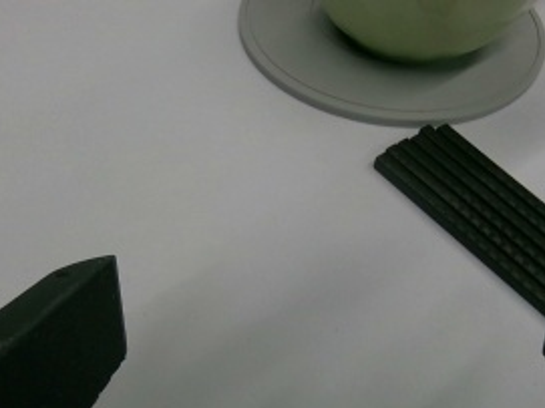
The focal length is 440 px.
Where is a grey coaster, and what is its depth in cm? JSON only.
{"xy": [369, 89], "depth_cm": 19.8}
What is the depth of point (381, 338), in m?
0.14
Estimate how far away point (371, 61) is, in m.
0.21
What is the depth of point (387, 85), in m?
0.20
